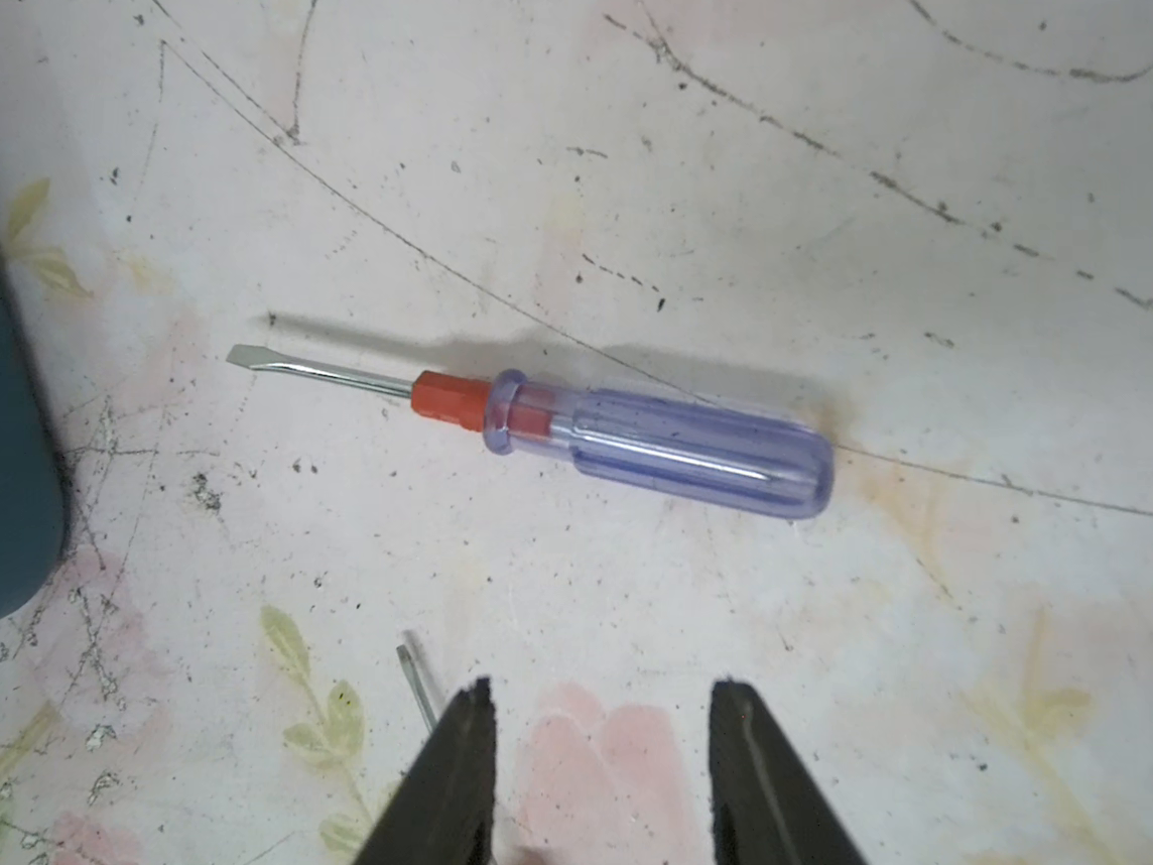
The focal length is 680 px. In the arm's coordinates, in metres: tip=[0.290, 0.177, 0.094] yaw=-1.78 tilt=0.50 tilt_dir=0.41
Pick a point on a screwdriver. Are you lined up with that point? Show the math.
Screwdriver: pixel (729, 458)
Where the gripper would land: (697, 532)
Offset right in the image ≈ 0.010 m
Offset up in the image ≈ 0.022 m
Image right, in the arm's axes = (cos(yaw), sin(yaw)) = (cos(-1.78), sin(-1.78)) = (-0.208, -0.978)
Image up, in the arm's axes = (-sin(yaw), cos(yaw)) = (0.978, -0.208)
Move = offset right × image right + offset up × image up = 0.010 × (-0.208, -0.978) + 0.022 × (0.978, -0.208) = (0.019, -0.014) m
New position = tip + move = (0.290, 0.177) + (0.019, -0.014) = (0.309, 0.163) m
Distance to move = √(0.019² + (-0.014)²) = 0.024 m
Lined up (within 0.02 m)? 0.024 ≥ 0.02, so no
